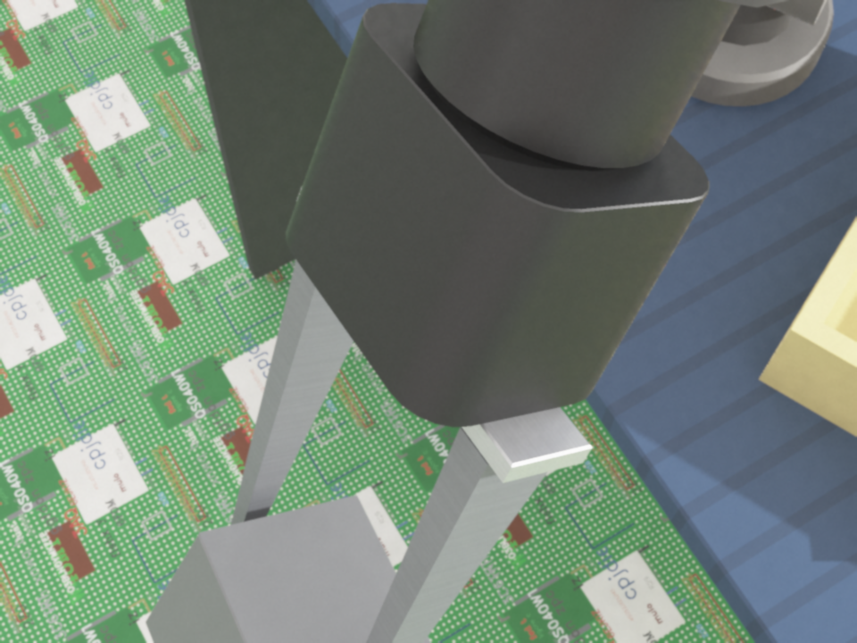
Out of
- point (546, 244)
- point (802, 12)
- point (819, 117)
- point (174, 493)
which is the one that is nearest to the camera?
point (546, 244)

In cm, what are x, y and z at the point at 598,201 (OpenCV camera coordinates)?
(3.3, -2.3, 25.4)

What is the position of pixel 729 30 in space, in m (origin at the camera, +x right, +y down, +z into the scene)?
(0.195, -0.188, 0.859)

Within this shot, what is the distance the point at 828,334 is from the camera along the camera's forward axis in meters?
0.74

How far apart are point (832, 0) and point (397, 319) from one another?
0.75 meters

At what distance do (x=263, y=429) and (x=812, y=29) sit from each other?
626mm

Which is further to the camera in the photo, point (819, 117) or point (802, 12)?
point (819, 117)

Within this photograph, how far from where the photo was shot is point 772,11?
0.84 m

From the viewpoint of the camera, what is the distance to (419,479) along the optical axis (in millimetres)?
1742

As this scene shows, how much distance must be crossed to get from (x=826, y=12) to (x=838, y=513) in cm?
33.6

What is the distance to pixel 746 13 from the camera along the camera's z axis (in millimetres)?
840

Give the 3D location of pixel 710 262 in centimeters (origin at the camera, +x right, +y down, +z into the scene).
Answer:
(17.9, -3.8, 84.3)

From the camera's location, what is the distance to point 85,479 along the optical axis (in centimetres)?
173.5

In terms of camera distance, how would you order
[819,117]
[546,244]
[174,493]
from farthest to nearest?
[174,493] > [819,117] > [546,244]

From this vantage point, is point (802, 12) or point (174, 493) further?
point (174, 493)

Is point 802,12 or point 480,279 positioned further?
point 802,12

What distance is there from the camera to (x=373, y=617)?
0.38 metres

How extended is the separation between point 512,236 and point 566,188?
0.046ft

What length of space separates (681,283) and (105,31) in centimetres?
142.2

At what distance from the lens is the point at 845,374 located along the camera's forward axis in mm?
746

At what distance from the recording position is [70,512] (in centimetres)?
171.6

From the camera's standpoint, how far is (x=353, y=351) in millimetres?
1815
